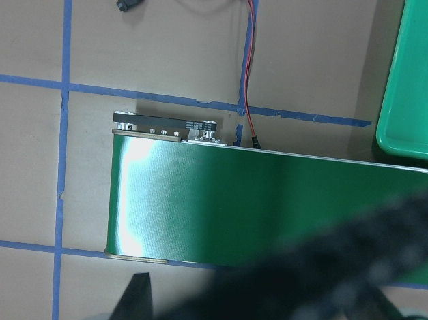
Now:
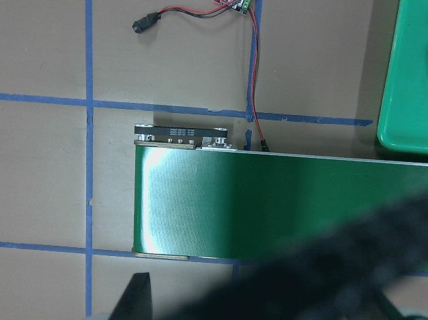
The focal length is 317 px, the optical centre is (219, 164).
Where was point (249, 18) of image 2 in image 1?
[246, 3]
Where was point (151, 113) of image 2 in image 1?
[134, 101]
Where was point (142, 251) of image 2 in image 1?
[116, 252]
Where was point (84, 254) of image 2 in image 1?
[52, 253]
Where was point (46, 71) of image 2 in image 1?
[17, 47]
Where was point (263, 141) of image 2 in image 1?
[254, 137]
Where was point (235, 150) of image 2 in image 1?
[224, 145]
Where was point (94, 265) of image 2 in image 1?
[63, 266]
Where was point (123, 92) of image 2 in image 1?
[104, 76]
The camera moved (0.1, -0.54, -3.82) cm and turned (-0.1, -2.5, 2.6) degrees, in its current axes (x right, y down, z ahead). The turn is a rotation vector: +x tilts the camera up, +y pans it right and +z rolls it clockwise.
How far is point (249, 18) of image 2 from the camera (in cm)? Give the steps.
In image 1: (246, 3)
Lens distortion: small
With the camera's turn undone = (246, 3) rotated by (0.1, 2.5, -2.6) degrees = (253, 0)
Disparity in y = 0 - 18 = -18 px
Pixels from centre = 0 - 164 = -164 px
Depth = (focal length * move down - pixels from centre * move ahead) / disparity = (317 * (-0.54) - (-164) * (-3.82)) / (-18) = (-171.18 - 626.48) / (-18) = -797.66 / (-18) = 44.3 cm
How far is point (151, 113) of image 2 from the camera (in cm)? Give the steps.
In image 1: (134, 101)
Lens distortion: small
With the camera's turn undone = (134, 101) rotated by (0.1, 2.5, -2.6) degrees = (146, 105)
Disparity in y = 105 - 113 = -8 px, too small to triangulate
Depth by eye ~ 47.5 cm
